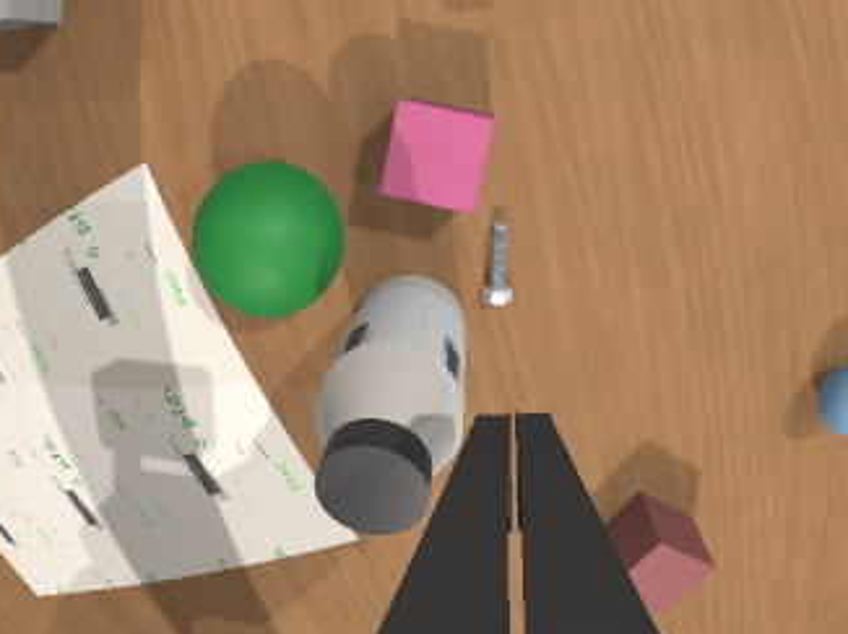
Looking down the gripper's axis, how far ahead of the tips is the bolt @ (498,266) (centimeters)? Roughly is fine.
11 centimeters

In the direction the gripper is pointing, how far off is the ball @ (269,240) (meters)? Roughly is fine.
0.06 meters

